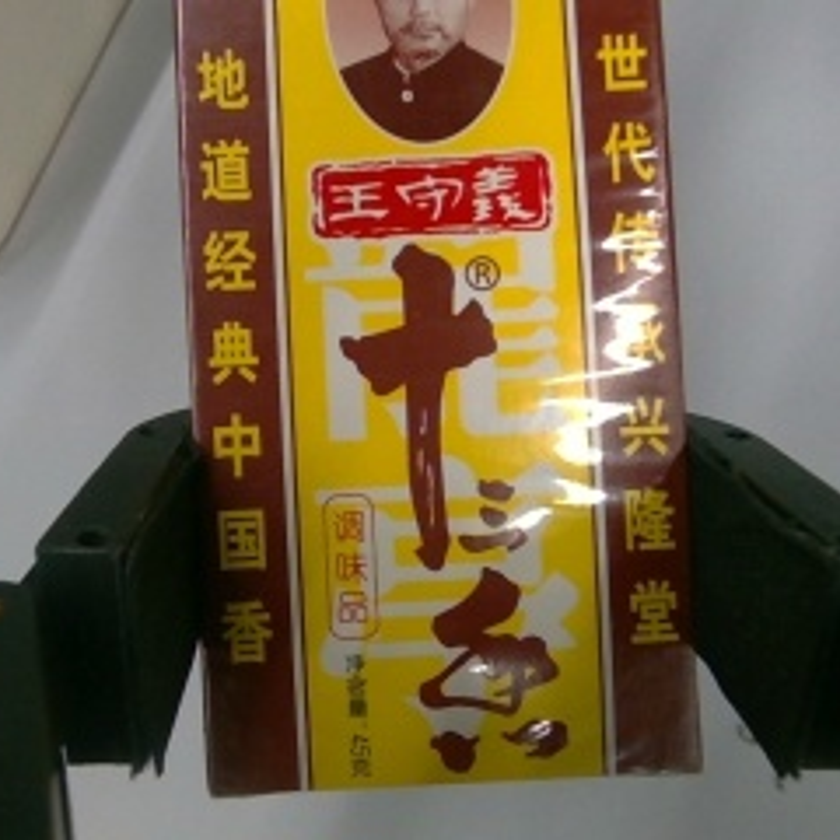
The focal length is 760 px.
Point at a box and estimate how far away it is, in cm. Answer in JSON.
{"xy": [428, 222], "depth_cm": 8.1}
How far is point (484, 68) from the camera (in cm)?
8.1
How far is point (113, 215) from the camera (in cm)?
19.2
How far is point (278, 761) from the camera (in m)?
0.081
